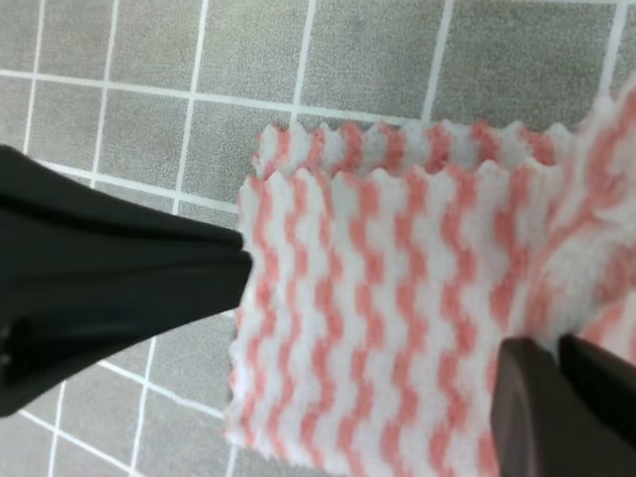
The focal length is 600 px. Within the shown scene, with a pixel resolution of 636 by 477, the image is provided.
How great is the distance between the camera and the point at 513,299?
0.163 meters

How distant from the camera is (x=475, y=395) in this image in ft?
0.553

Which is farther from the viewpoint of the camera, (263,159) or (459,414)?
(263,159)

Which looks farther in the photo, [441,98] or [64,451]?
[64,451]

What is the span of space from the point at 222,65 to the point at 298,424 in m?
0.133

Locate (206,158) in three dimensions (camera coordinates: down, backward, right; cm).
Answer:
(-3.7, -23.1, -3.9)

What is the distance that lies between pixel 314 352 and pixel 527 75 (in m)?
0.108

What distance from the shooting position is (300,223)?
8.14 inches

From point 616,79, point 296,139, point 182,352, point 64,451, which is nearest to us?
point 616,79

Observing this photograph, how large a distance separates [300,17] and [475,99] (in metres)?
0.070

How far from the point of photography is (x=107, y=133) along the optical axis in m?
0.258

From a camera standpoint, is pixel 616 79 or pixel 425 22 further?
pixel 425 22

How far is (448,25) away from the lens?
7.25 inches

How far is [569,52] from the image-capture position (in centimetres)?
16.8

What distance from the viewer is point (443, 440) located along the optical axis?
6.81 inches

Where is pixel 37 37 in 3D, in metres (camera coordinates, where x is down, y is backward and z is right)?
(-0.100, -0.279, -0.124)

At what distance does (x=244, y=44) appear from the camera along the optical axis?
0.221 m

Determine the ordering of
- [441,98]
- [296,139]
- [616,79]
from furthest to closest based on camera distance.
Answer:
[296,139], [441,98], [616,79]

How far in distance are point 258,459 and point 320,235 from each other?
0.283ft

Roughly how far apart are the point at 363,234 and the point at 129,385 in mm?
126

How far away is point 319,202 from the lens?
0.203 m

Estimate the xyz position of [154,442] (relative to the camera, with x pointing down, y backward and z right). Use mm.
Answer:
(76, -248, -62)

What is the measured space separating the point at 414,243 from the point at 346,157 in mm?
40
